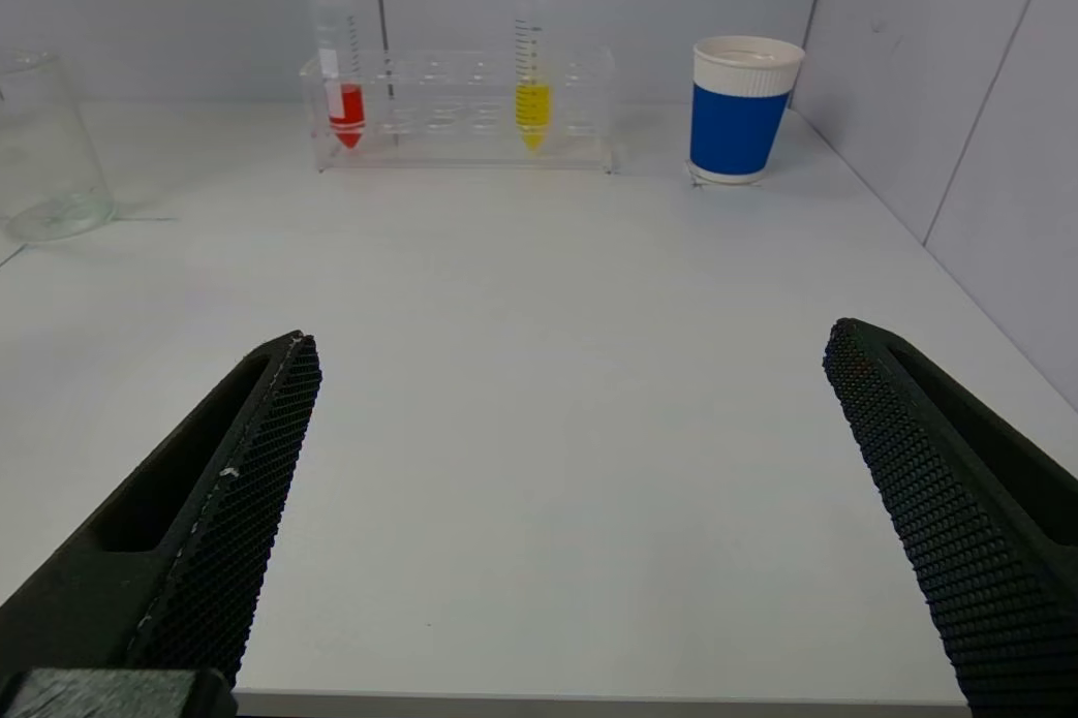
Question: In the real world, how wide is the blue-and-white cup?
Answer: Somewhere near 6.3 cm.

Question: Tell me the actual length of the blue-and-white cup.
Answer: 10.9 cm.

